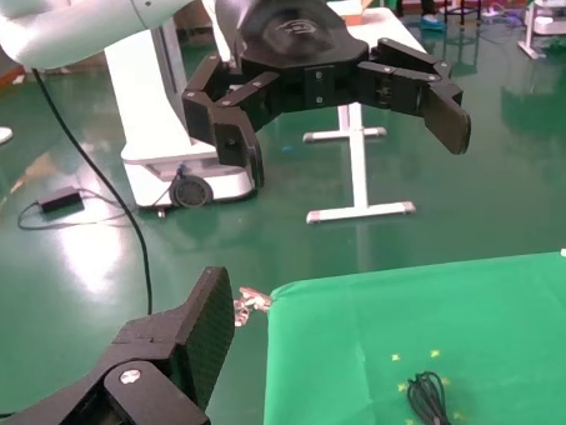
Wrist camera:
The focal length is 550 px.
Which of the surface at (215, 299) and the surface at (401, 348) is the camera farther from?
The surface at (401, 348)

Which of the surface at (484, 363) and the surface at (289, 324) is the camera farther from?
The surface at (289, 324)

Which of the surface at (550, 383) and the surface at (59, 421) is the camera farther from?
The surface at (550, 383)

Estimate how far from the lens the surface at (292, 376) is. Measure in m.
0.769 metres

How far do you reckon the surface at (550, 383) is from the surface at (401, 348) in m?
0.215 metres

